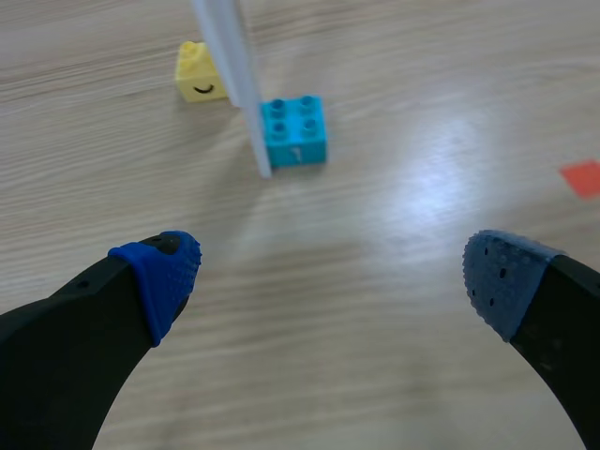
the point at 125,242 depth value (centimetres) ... 20.6
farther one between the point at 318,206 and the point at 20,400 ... point at 318,206
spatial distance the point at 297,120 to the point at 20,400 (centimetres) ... 17.1
